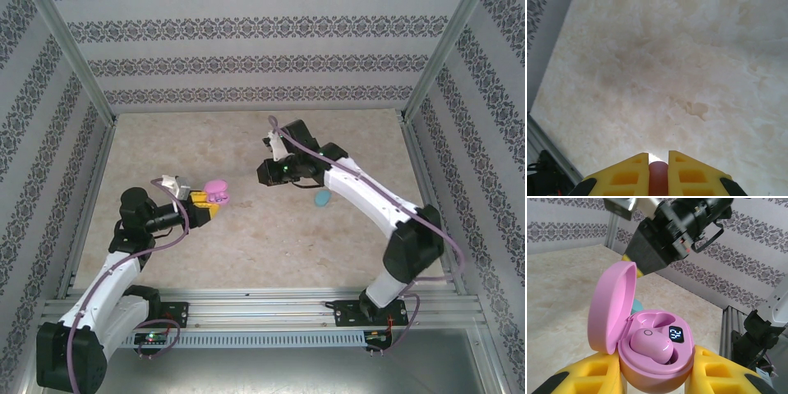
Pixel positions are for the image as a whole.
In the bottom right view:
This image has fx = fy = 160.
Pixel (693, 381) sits 2.5 inches from the camera.
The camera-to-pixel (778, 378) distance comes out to 18.8 inches.
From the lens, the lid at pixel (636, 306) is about 19.0 inches away.
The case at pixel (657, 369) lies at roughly 2.6 inches from the camera.
